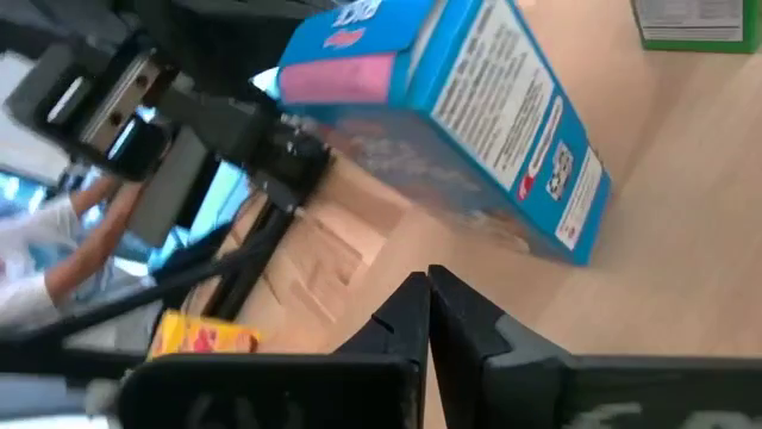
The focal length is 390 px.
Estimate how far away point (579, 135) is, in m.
0.139
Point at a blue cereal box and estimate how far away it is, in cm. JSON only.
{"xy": [422, 75], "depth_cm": 9.0}
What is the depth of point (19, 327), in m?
0.465
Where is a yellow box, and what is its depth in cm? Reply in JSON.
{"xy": [188, 334], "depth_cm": 47.6}
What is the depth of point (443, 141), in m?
0.098
